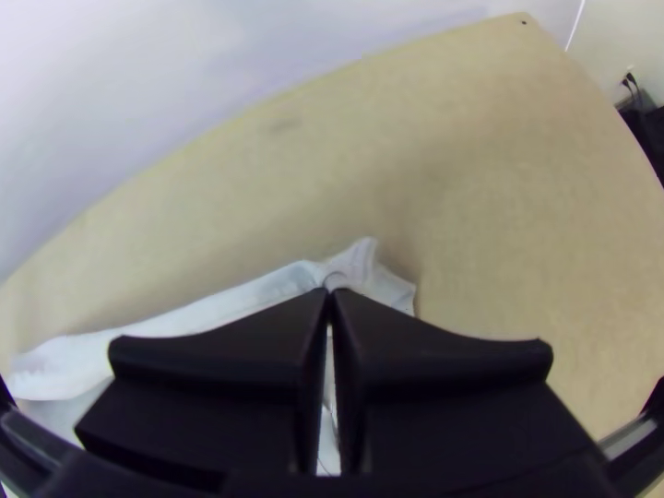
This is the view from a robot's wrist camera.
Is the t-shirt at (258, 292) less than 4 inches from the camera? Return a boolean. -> false
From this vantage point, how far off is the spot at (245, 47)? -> 11 inches or so.
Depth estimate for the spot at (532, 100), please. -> Close to 9 inches.
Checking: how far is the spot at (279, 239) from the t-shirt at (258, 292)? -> Roughly 2 inches.
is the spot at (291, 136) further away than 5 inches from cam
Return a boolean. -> true
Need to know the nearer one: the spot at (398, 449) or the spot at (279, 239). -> The closer one is the spot at (398, 449).
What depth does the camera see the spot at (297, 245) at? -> About 10 inches.
